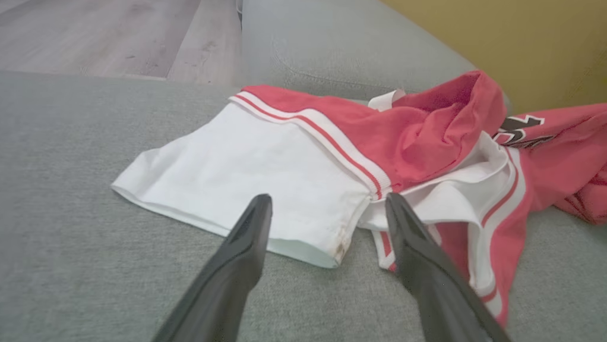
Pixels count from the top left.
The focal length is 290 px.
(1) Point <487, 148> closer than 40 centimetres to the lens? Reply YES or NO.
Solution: YES.
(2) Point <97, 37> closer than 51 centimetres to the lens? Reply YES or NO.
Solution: NO.
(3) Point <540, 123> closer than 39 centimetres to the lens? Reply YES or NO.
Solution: YES.
